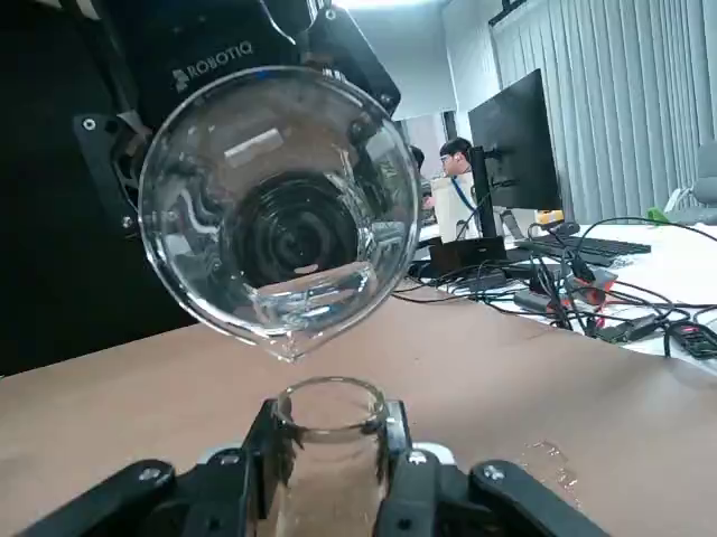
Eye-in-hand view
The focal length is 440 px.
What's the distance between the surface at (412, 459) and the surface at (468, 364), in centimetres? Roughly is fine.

Just about 54 centimetres.

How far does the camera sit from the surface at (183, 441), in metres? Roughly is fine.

Its depth is about 0.58 metres.

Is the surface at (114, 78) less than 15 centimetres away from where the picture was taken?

nope

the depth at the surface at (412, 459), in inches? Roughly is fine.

Approximately 4 inches.

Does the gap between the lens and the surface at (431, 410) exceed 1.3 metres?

nope

